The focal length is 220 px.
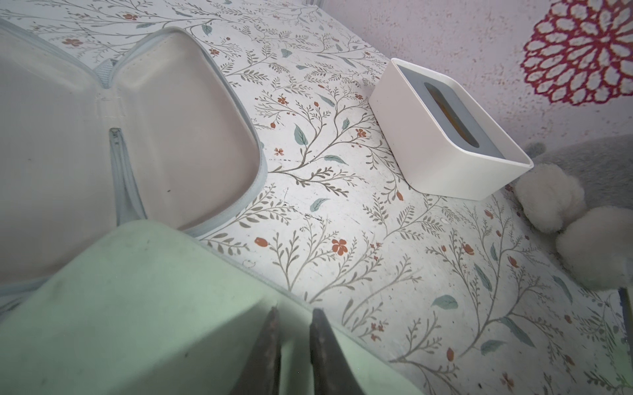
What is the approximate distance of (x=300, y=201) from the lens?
193 millimetres

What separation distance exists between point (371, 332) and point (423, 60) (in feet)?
1.79

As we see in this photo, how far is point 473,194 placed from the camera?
0.27 metres

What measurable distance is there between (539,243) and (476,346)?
0.621 ft

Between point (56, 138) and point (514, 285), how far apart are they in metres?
0.40

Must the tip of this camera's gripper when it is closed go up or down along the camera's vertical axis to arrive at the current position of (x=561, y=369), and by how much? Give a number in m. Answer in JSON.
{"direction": "down", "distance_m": 0.084}

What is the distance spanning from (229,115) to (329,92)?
207mm

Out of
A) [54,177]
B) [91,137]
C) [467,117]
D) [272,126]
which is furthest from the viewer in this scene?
[467,117]

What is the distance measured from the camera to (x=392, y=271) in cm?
18.5

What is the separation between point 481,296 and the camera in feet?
0.66

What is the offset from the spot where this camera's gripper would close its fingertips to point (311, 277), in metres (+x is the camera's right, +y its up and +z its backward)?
(0.007, -0.005, -0.063)

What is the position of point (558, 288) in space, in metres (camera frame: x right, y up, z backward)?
(0.275, -0.093, -0.235)

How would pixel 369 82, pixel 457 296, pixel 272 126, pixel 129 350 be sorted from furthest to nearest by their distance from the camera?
pixel 369 82
pixel 272 126
pixel 457 296
pixel 129 350

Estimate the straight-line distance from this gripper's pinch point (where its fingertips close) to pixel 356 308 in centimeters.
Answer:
7.8

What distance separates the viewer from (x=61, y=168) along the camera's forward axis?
135 mm

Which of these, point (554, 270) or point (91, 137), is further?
point (554, 270)

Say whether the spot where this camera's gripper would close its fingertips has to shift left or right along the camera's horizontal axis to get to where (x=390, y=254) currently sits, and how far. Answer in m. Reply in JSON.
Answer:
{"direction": "right", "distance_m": 0.079}

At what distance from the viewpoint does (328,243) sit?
7.08 inches

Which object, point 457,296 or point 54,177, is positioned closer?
point 54,177

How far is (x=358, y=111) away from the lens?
0.32 meters

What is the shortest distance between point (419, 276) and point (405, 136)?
0.503ft

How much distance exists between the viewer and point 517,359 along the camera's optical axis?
176 mm

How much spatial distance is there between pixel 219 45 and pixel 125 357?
13.39 inches

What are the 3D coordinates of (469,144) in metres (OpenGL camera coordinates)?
(0.189, 0.053, -0.247)

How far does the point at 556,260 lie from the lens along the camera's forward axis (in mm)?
260

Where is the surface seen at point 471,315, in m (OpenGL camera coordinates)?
(0.144, -0.095, -0.186)

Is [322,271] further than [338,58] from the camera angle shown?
No
